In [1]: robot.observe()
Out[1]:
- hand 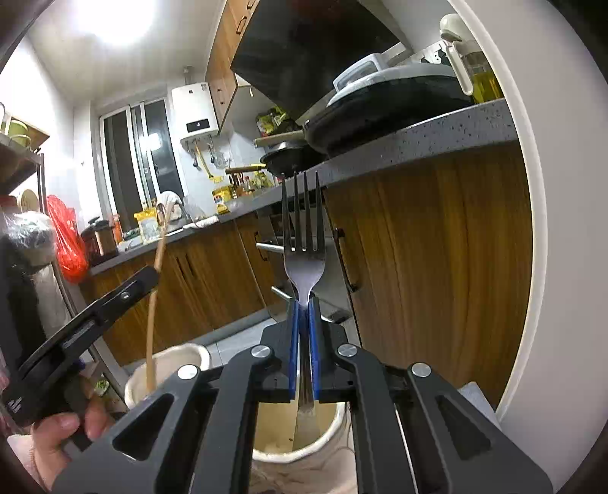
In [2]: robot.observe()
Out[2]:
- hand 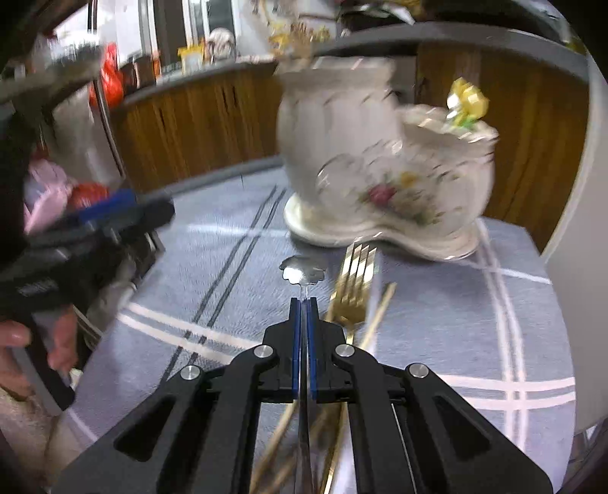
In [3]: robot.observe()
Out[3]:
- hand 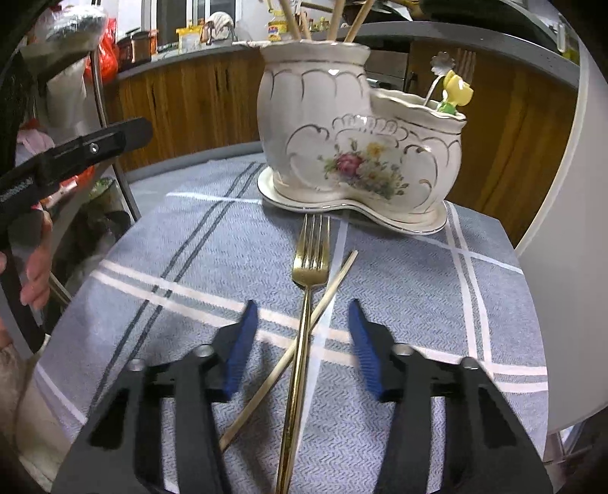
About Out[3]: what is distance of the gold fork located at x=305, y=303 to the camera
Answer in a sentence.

The gold fork located at x=305, y=303 appears at a camera distance of 0.153 metres.

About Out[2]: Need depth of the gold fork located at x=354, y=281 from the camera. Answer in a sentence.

Relative to the camera, the gold fork located at x=354, y=281 sits at a depth of 0.176 metres.

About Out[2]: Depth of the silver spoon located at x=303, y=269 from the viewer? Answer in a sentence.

The distance between the lens and the silver spoon located at x=303, y=269 is 0.140 metres.

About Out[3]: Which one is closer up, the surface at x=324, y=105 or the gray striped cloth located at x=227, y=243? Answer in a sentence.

Between the surface at x=324, y=105 and the gray striped cloth located at x=227, y=243, the one more in the foreground is the surface at x=324, y=105.

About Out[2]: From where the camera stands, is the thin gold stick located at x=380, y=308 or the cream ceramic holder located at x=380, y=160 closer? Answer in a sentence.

Out of the thin gold stick located at x=380, y=308 and the cream ceramic holder located at x=380, y=160, closest to the camera is the cream ceramic holder.

